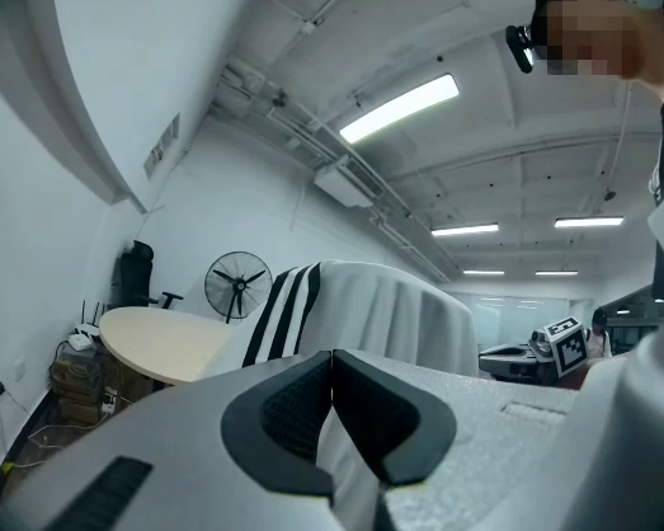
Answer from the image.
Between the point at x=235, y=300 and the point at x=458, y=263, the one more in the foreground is the point at x=235, y=300.
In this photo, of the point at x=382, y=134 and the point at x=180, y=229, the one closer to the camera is the point at x=180, y=229.
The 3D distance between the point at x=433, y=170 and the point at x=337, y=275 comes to 11 feet.
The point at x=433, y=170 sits 9 feet from the camera.
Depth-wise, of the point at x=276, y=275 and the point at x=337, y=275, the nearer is the point at x=337, y=275.
